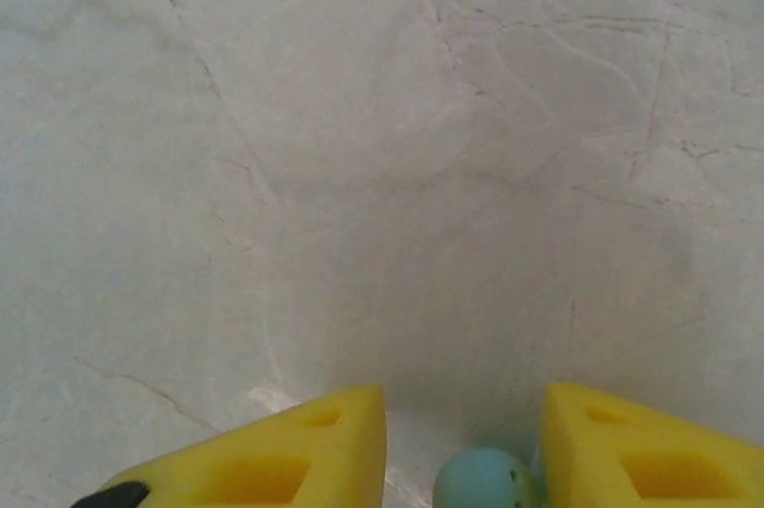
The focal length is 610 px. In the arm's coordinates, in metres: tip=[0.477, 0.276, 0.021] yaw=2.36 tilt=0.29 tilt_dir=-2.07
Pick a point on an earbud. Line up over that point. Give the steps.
Earbud: at (487, 502)
Going straight down, the gripper lands at: (464, 403)
Offset right in the image ~ 0.004 m
Offset up in the image ~ -0.010 m
Image right, in the arm's axes = (cos(yaw), sin(yaw)) = (cos(2.36), sin(2.36)) = (-0.710, 0.704)
Image up, in the arm's axes = (-sin(yaw), cos(yaw)) = (-0.704, -0.710)
Move = offset right * image right + offset up * image up = 0.004 * (-0.710, 0.704) + (-0.010) * (-0.704, -0.710) = (0.004, 0.010) m
Goal = tip + move = (0.477, 0.276) + (0.004, 0.010) = (0.481, 0.286) m
Length of the move = sqrt(0.004**2 + 0.010**2) = 0.011 m
Lined up already (within 0.02 m)? 0.011 < 0.02, so yes
